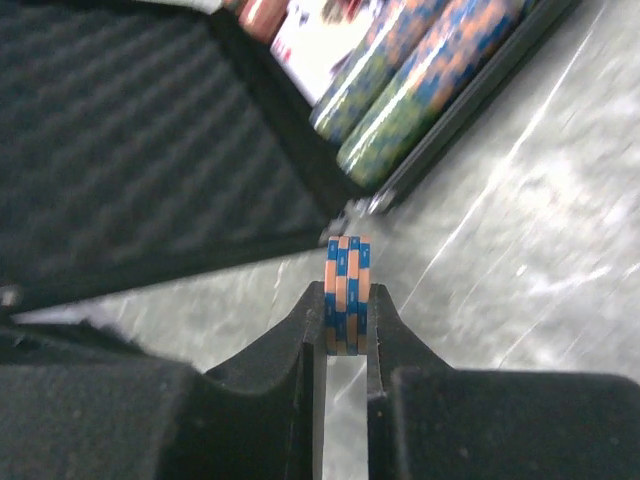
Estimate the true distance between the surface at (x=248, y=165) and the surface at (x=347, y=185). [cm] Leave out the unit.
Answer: 7.7
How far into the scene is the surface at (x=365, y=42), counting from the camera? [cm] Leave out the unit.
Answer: 28.3
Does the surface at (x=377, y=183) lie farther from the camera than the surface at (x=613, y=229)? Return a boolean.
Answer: True
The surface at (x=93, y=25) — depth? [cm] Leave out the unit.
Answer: 38.5
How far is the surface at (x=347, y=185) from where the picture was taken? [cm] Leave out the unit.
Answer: 29.5
